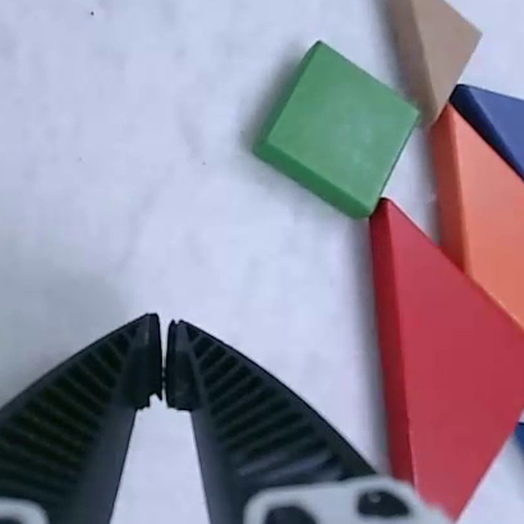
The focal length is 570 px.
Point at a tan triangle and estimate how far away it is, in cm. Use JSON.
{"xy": [426, 32], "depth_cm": 16.2}
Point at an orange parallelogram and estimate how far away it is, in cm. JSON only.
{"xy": [488, 229], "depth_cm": 16.2}
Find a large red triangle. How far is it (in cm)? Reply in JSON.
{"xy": [449, 349], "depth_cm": 15.3}
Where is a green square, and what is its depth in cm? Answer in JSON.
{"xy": [338, 128], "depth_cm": 14.8}
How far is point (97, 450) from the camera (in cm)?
9.0
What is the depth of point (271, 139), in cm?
14.4
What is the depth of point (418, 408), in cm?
14.8
